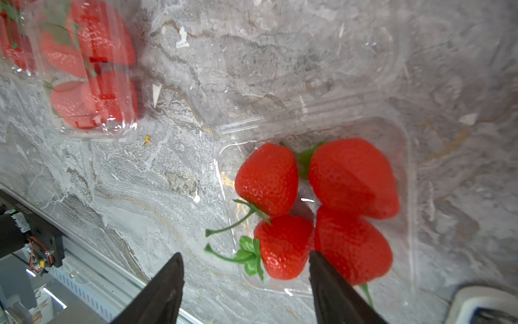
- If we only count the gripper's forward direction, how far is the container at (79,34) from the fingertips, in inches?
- 3.3 in.
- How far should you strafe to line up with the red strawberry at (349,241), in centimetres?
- 4.7 cm to the right.
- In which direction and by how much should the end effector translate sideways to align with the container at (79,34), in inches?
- 4.6 in to the left.
